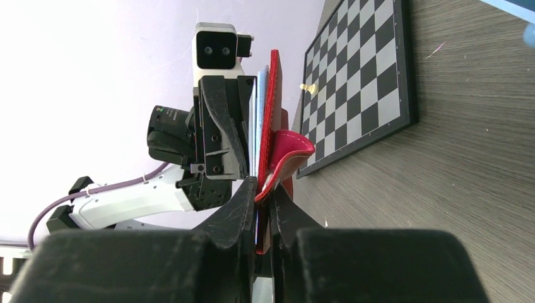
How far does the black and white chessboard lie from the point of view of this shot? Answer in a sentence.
It's roughly 39.9 centimeters from the lens.

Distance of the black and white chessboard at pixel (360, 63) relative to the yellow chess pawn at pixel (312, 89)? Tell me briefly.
About 15.7 centimeters, straight-line.

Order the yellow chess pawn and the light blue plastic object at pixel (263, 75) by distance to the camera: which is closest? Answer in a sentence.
The light blue plastic object is nearer the lens.

